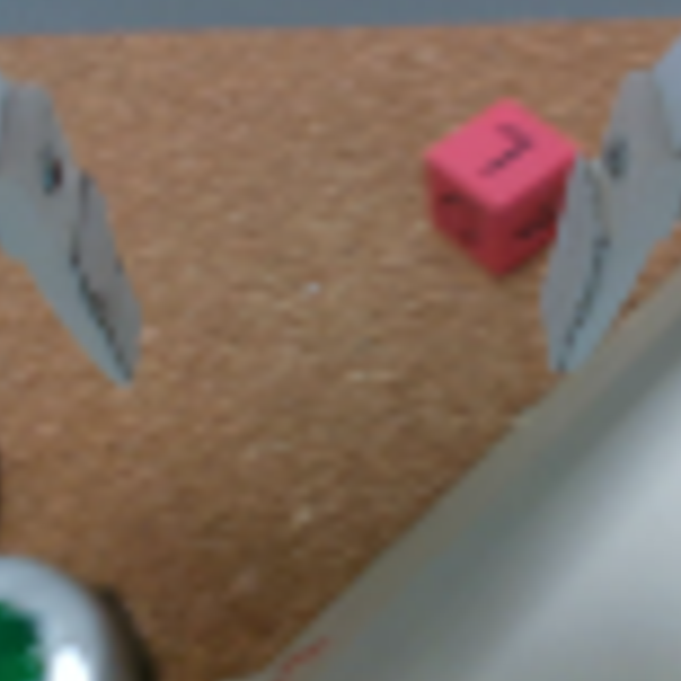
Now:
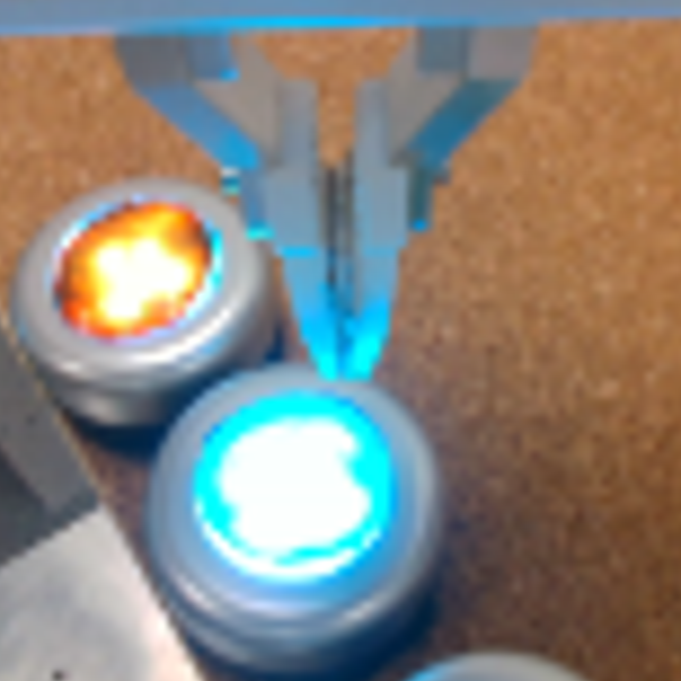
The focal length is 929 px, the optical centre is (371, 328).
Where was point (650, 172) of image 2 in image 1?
[199, 144]
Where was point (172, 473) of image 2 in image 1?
out of view
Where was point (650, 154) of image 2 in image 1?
[201, 129]
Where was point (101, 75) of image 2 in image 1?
out of view
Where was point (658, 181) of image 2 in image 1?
[206, 151]
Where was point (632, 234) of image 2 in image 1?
[179, 200]
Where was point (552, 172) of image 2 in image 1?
[117, 156]
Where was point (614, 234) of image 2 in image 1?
[164, 203]
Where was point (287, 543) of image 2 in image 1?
out of view
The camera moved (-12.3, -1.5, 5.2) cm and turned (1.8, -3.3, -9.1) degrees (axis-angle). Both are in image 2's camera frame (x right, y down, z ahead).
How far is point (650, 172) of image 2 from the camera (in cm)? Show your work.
Match in image 1: (199, 144)
Lens distortion: small
Corrected for the turn = (199, 144) rotated by (-1.8, 3.3, 9.1) degrees = (283, 155)
Parallax in x = 283 - 650 = -367 px
Pixels from centre = 283 - 371 = -88 px
Depth = (focal length * move right - pixels from centre * move ahead) / parallax = (929 * (-12.3) - (-88) * 5.2) / (-367) = (-11426.7 - (-457.6)) / (-367) = -10969.1 / (-367) = 29.9 cm
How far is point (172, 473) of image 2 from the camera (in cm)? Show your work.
Match in image 1: out of view, so can't triangulate
Depth ~ 20.9 cm
